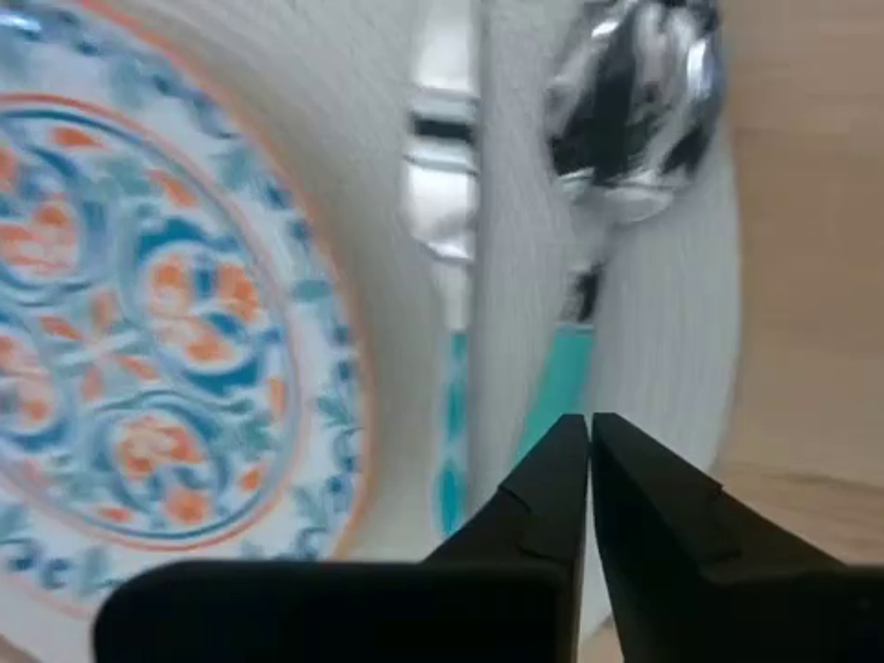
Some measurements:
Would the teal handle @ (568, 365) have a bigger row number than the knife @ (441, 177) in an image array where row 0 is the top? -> yes
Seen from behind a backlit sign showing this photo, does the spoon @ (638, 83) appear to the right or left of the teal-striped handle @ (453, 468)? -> left
